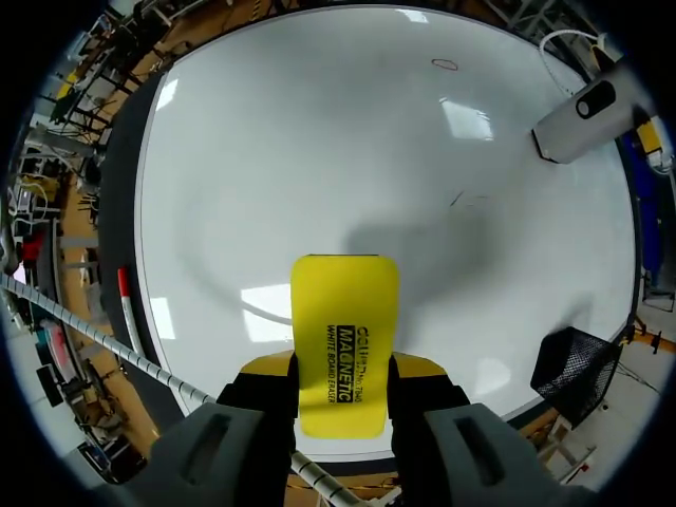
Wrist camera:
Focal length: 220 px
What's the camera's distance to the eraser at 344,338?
Depth: 9.2 centimetres.
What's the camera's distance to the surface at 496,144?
Depth: 15.7 centimetres.
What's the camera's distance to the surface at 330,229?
Depth: 16.9 centimetres.
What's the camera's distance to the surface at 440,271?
Depth: 16.6 centimetres.
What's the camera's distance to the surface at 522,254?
Depth: 16.1 centimetres.
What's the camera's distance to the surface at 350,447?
Depth: 17.9 centimetres.
